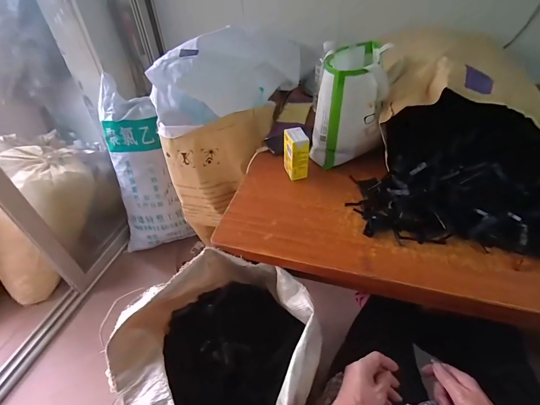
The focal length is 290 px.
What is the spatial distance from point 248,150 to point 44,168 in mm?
741

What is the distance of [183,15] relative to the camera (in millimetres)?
1240

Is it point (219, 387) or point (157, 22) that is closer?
point (219, 387)

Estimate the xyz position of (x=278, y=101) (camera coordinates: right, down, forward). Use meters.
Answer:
(0.031, -0.387, 1.119)

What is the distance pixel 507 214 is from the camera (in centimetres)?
53.8

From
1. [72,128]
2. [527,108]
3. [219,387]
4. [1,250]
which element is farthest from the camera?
[72,128]

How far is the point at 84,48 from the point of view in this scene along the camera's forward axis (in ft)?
4.103

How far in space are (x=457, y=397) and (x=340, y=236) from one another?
304mm

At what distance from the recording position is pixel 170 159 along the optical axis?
34.96 inches

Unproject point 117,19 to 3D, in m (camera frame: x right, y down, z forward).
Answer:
(-0.661, -0.794, 1.272)

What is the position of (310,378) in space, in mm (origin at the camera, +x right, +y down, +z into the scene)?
(66, 288, 481)

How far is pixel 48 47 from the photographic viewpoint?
124.2cm

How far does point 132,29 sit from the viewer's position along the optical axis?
1.339 meters

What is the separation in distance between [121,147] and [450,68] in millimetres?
1019

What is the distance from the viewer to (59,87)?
4.510 feet

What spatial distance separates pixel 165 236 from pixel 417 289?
1017 millimetres

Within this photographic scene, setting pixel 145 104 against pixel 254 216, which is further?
pixel 145 104

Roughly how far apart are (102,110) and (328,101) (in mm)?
842

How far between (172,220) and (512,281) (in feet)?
3.564

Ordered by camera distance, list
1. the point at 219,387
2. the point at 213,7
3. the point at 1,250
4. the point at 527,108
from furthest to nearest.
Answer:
the point at 213,7 → the point at 1,250 → the point at 527,108 → the point at 219,387

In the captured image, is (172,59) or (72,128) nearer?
(172,59)

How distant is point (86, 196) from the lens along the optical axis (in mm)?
1143

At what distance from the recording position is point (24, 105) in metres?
1.442
